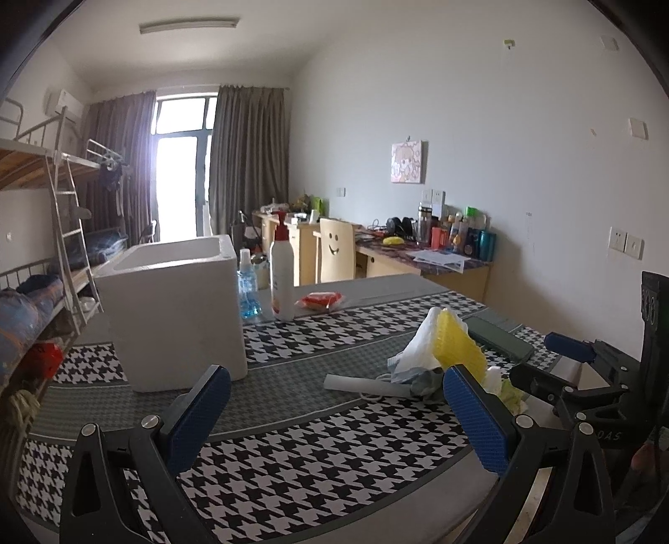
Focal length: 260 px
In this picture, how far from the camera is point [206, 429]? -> ~7.7 centimetres
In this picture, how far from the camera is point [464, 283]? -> ~104.5 centimetres
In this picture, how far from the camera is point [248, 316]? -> ~48.0 centimetres
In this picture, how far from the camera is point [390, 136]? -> ~165.4 centimetres
